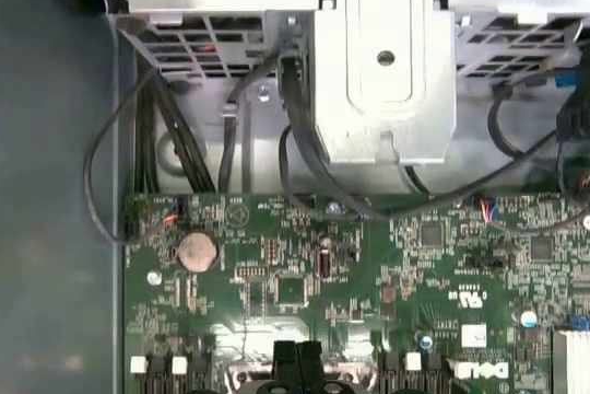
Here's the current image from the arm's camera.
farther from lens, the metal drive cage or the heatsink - the heatsink
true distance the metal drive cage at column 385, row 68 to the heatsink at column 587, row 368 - 0.190 m
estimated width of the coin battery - 0.020 m
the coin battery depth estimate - 0.223 m
